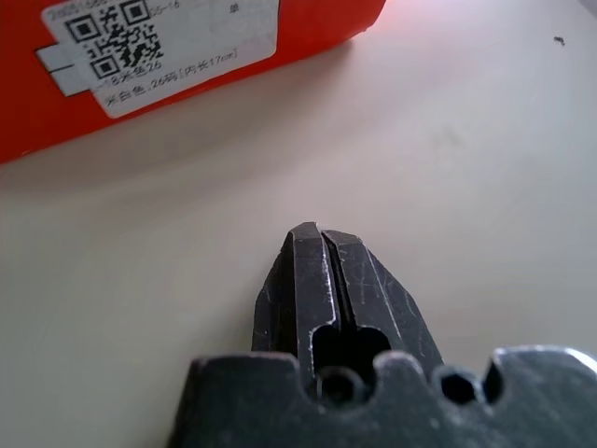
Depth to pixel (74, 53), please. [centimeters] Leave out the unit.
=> 8.9
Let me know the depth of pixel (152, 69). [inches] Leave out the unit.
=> 4.1
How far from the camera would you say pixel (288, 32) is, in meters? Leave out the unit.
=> 0.123
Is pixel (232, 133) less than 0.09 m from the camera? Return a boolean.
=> false
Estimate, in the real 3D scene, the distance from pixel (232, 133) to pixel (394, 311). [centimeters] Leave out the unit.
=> 8.4
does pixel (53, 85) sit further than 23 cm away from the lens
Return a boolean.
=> false
